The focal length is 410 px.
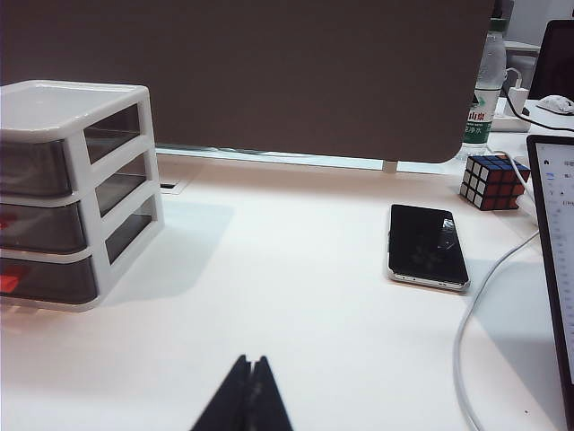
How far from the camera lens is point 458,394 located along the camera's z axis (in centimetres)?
29.2

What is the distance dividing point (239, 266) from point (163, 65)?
1.200 ft

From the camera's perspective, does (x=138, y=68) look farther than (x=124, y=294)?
Yes

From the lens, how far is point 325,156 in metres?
0.692

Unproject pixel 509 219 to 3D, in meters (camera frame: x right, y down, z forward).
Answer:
(0.285, 0.007, 0.537)

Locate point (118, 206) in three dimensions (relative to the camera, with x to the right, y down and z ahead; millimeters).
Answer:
(-160, -7, 379)

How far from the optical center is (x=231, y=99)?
62.6cm

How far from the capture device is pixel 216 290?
1.261ft

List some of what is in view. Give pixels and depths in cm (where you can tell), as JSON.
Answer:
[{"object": "white cable", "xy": [478, 294]}, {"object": "phone", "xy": [426, 245], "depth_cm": 45.0}, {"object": "puzzle cube", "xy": [492, 180], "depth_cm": 53.5}]

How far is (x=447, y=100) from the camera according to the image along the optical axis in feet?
1.916

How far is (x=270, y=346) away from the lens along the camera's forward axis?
326mm

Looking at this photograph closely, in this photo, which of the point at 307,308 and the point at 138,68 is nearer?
the point at 307,308

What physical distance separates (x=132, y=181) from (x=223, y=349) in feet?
0.654

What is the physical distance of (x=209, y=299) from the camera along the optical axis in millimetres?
372

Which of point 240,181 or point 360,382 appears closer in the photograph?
point 360,382

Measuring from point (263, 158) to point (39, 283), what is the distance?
42.7 centimetres

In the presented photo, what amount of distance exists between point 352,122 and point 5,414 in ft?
1.722

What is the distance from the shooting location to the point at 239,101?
62.7 centimetres
